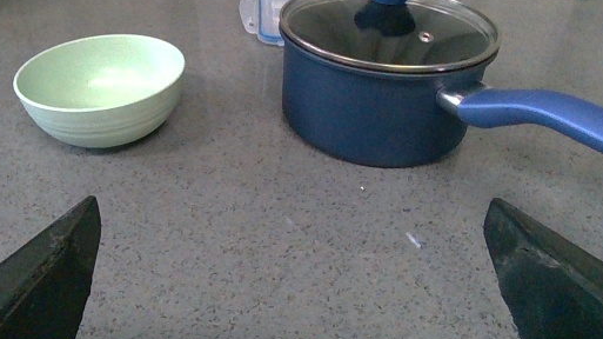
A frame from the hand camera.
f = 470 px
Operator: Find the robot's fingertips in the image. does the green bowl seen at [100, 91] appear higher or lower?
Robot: The green bowl seen at [100, 91] is higher in the image.
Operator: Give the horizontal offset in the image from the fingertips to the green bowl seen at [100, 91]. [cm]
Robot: About 14.3 centimeters left, I think.
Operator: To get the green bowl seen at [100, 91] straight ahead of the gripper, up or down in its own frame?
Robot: It's down in the gripper's frame.
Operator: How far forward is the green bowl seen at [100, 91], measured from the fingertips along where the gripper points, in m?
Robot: 0.306 meters forward.
